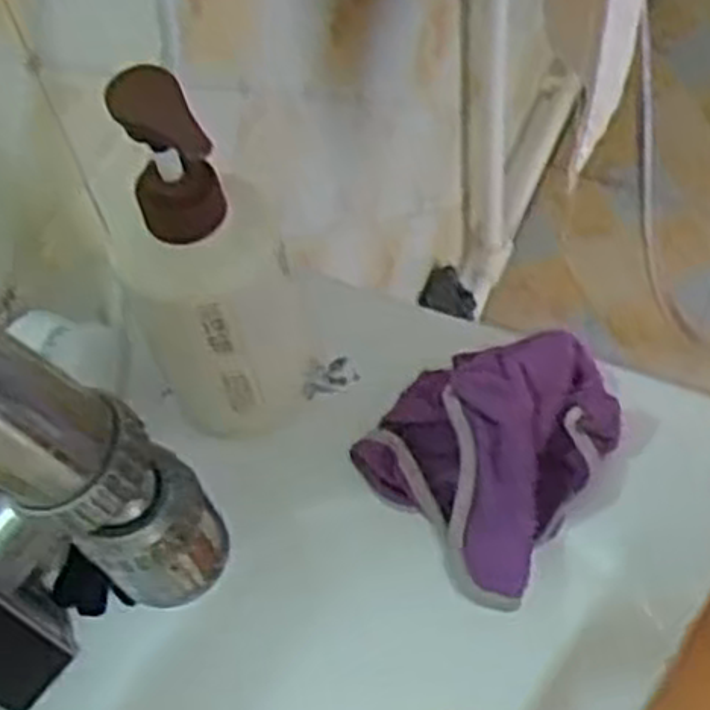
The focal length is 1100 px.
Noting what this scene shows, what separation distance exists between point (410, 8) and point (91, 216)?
0.460m

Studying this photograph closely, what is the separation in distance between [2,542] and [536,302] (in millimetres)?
1131

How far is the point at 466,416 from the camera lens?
53.9cm

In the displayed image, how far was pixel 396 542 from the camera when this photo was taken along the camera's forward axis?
571 mm

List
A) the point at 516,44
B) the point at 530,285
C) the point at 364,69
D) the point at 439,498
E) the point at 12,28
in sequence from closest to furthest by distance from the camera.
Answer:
the point at 12,28 → the point at 439,498 → the point at 364,69 → the point at 516,44 → the point at 530,285

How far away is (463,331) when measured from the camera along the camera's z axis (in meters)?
0.615

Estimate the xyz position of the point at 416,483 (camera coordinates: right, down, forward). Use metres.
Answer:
(0.030, 0.063, 0.539)

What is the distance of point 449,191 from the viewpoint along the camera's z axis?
122.5 centimetres

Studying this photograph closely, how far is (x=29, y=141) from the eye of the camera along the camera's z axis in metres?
0.524

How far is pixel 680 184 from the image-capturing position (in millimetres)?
1596

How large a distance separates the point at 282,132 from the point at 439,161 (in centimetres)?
40.1

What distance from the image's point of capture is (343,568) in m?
0.566

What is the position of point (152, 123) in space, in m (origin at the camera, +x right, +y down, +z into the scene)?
(-0.073, -0.084, 0.423)

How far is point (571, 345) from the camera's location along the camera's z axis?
1.887 ft

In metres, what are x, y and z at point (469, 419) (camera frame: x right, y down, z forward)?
(0.056, 0.032, 0.538)

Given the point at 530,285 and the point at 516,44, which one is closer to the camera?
the point at 516,44

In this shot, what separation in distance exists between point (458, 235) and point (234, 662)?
2.653ft

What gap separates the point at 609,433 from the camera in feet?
1.779

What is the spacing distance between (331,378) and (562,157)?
1080 mm

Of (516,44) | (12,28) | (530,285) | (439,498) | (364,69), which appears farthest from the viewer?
(530,285)

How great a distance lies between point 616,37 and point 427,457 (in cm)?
31.3

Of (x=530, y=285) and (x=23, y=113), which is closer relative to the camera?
(x=23, y=113)

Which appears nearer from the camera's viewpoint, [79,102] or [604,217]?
[79,102]
